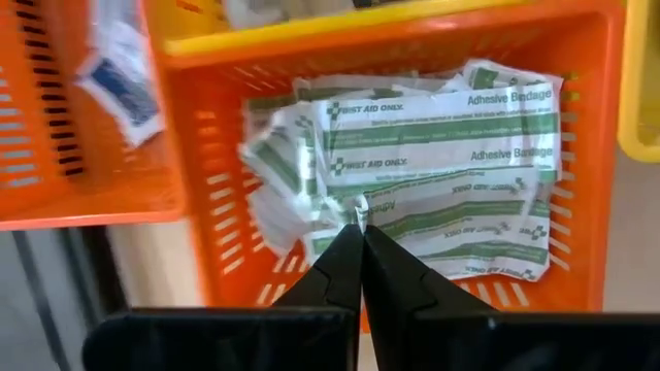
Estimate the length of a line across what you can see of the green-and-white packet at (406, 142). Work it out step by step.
Actual span ≈ 8.4 cm
Endpoints: (317, 148), (557, 132)
Apparent span = √((557 − 317)² + (148 − 132)²) = 241 px
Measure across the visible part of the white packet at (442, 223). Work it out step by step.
Actual span ≈ 6.0 cm
Endpoints: (368, 223), (527, 223)
Apparent span = 527 − 368 = 159 px
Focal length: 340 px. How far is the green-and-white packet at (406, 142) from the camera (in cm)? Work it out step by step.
Depth = focal length × actual span / apparent span = 340 × 8.4 / 241 = 11.9 cm
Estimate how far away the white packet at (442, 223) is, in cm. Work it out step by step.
Depth = focal length × actual span / apparent span = 340 × 6.0 / 159 = 12.8 cm
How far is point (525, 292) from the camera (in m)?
0.133
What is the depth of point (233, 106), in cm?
15.5
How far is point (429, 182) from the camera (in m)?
0.122
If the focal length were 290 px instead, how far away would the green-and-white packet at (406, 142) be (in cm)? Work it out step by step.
Depth = focal length × actual span / apparent span = 290 × 8.4 / 241 = 10.1 cm
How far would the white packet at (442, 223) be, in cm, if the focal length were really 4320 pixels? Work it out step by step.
Depth = focal length × actual span / apparent span = 4320 × 6.0 / 159 = 163.0 cm
